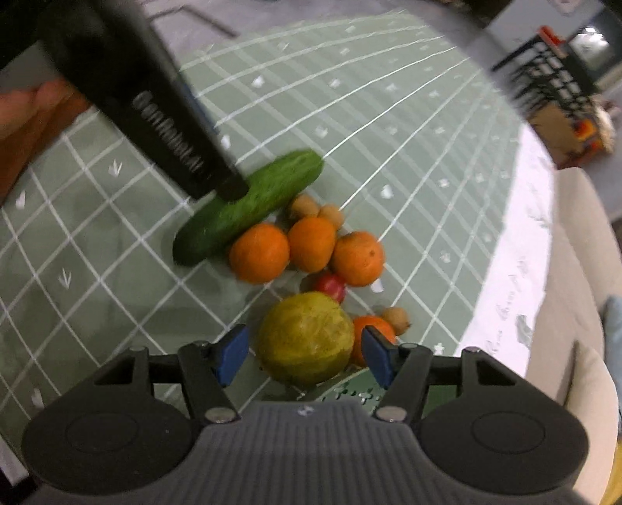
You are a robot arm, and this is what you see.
Input: Need the closer of point <386, 149> and point <91, 239> to the camera.
Output: point <91, 239>
Input: 40 centimetres: is the yellow-green fruit at <305, 338> farther than that from the camera?
Output: no
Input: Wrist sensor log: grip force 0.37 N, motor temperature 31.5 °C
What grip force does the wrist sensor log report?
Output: The reported grip force is 0.37 N.
Input: The yellow-green fruit at <305, 338> to point <545, 177>, how far?
Output: approx. 78.0 centimetres
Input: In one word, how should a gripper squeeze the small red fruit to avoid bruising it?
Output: Gently
Input: From where the camera stands, is point <217, 411> or point <483, 44> closer?
Output: point <217, 411>
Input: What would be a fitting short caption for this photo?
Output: Gripper reaching over assorted produce
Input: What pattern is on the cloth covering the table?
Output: It has a grid of pale crossing lines forming diamonds, with small light motifs, on a grey-green background.
